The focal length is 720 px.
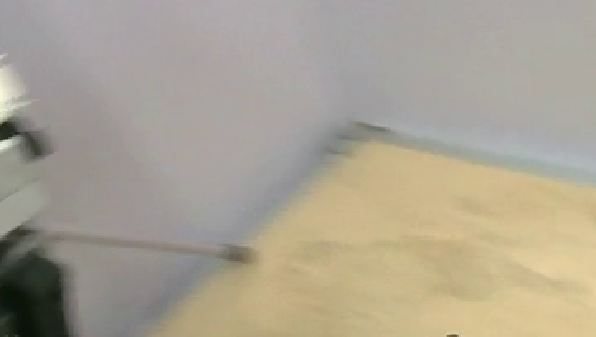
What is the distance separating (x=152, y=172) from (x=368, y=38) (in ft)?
0.962

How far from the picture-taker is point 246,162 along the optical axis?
3.004 ft

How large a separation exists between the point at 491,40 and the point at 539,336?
294mm

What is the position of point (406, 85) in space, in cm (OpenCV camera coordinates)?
(12.4, -9.4, 86.4)

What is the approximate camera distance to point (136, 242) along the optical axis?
824mm

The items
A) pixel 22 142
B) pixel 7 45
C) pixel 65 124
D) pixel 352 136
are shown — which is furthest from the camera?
pixel 352 136

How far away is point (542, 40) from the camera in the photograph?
27.11 inches

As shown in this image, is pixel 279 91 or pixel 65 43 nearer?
pixel 65 43

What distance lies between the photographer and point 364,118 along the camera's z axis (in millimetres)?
970

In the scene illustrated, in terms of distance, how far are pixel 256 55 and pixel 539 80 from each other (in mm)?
335

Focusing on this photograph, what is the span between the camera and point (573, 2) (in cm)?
64.3

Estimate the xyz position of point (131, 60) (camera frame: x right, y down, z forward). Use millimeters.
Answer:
(-182, -116, 788)

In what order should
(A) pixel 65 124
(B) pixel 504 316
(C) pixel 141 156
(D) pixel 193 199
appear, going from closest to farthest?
(B) pixel 504 316
(A) pixel 65 124
(C) pixel 141 156
(D) pixel 193 199

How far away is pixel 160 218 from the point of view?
2.783 ft

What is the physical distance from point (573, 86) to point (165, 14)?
1.391 ft

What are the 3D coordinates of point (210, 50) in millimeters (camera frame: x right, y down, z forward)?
(-103, -135, 852)

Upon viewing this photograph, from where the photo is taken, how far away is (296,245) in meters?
0.815

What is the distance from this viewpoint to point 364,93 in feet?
3.065

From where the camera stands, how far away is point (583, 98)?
694mm

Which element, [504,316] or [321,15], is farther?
[321,15]

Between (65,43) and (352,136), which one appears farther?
(352,136)

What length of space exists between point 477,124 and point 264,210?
0.885 feet

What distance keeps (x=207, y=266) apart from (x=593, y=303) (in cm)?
43.0
